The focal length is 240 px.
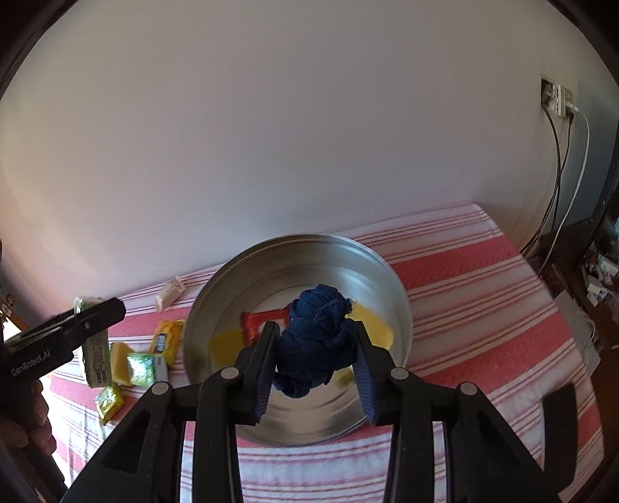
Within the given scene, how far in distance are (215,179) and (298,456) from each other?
0.362 m

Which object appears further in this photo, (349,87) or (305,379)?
(349,87)

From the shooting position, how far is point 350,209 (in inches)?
14.73

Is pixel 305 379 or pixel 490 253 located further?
pixel 490 253

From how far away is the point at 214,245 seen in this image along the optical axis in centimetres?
38.8

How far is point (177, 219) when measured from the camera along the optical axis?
34.2cm

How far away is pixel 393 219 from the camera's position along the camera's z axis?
0.389 meters

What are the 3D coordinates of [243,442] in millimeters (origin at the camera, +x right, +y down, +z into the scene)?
(-75, 198, 198)

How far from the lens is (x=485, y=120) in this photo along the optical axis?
0.267 metres

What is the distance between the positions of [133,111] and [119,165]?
3.63 inches

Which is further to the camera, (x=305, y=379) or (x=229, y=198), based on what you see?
(x=229, y=198)

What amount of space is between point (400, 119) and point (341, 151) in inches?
3.94

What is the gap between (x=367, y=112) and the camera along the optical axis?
267 mm

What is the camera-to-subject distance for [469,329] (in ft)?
0.765

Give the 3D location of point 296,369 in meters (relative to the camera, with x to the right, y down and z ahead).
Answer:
(-0.007, 0.049, 0.101)

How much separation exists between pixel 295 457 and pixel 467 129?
19.89 inches

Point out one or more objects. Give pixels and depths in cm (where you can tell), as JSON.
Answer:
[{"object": "bundled blue cloth", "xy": [315, 341], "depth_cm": 10.5}, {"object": "red packet", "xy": [261, 323]}, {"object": "tin", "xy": [248, 255], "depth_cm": 31.5}, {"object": "red-striped cloth", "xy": [484, 310], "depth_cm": 24.3}]

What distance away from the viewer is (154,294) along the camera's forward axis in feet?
1.301
